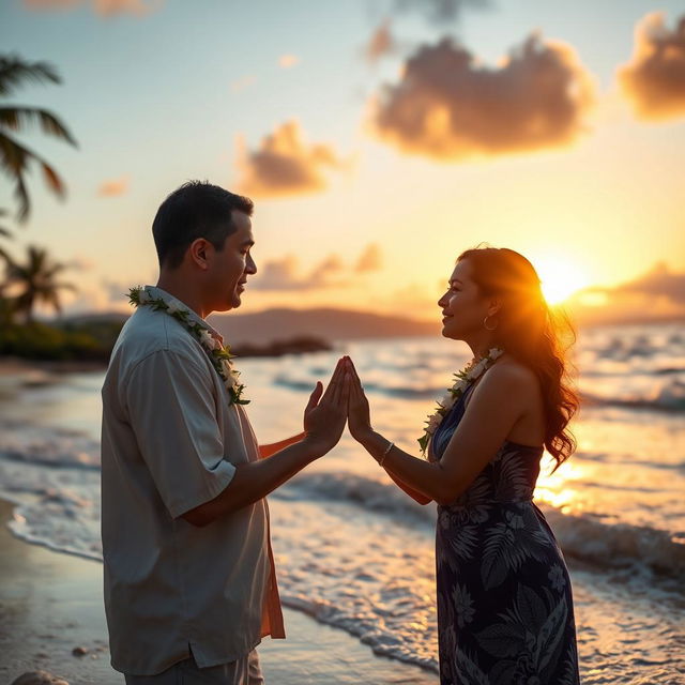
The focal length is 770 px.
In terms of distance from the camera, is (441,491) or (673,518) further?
(673,518)

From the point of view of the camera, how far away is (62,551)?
733 centimetres

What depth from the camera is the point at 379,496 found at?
1025 centimetres

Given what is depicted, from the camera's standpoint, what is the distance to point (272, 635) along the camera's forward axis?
2748mm

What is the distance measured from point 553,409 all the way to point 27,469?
1118cm

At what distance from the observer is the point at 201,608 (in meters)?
2.35

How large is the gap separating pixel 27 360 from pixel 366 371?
24.3 meters

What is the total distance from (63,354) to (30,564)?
5016 cm

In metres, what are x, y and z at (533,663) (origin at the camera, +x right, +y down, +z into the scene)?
(0.71, 1.19, 2.86)

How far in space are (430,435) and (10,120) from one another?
2209 cm

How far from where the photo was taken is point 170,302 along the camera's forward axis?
2.53 meters

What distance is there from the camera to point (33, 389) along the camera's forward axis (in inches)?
1273

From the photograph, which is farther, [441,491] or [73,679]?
[73,679]

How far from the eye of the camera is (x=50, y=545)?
752 cm

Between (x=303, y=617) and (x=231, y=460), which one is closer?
(x=231, y=460)

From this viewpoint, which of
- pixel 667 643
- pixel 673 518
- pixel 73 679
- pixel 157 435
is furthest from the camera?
pixel 673 518

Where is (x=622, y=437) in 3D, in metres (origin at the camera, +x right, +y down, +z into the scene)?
(5.98, 2.02, 16.48)

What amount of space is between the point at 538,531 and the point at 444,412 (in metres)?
0.67

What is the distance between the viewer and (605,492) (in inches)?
399

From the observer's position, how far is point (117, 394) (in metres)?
2.41

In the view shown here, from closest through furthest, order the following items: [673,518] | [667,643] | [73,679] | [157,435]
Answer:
[157,435]
[73,679]
[667,643]
[673,518]

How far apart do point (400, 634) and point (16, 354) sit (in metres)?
53.3

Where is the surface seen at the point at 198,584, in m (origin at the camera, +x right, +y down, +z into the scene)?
(-0.44, 0.74, 2.37)
